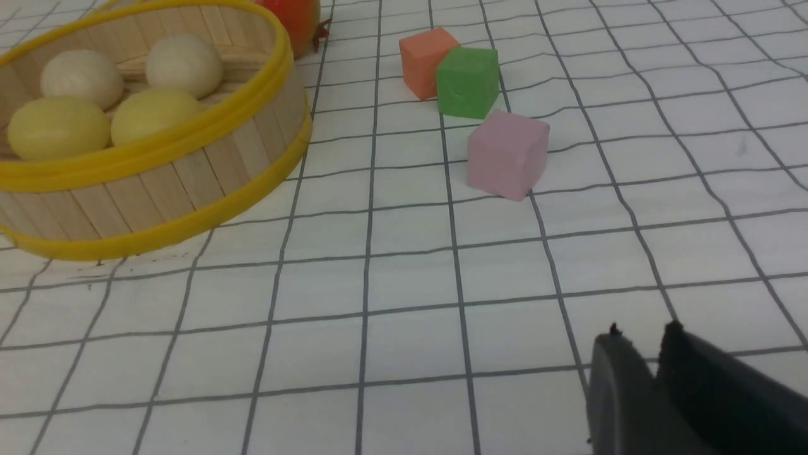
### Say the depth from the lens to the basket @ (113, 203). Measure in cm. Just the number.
31

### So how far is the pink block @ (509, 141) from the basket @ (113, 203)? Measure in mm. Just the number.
218

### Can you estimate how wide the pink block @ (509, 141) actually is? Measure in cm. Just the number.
5

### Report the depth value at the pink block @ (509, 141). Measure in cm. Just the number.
32

